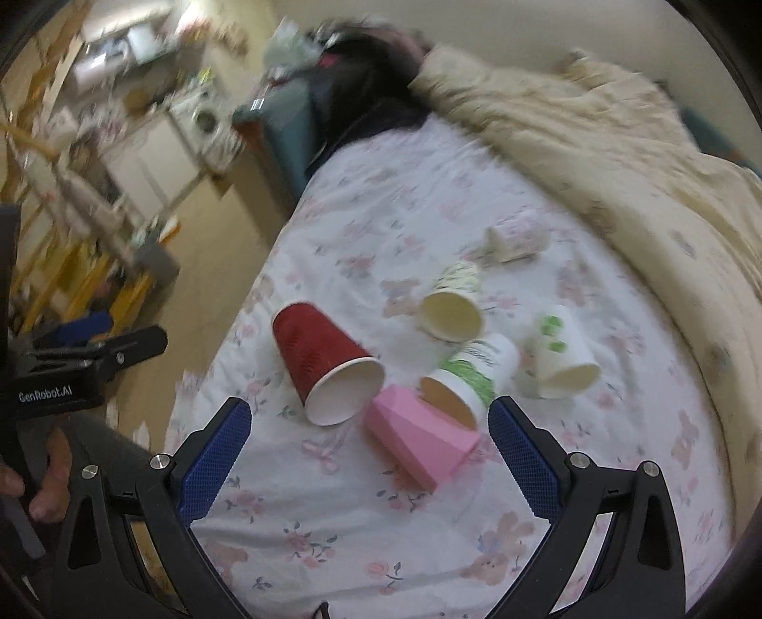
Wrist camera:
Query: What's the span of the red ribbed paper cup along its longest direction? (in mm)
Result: 128 mm.
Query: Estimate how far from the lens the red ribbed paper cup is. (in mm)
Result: 286 mm.
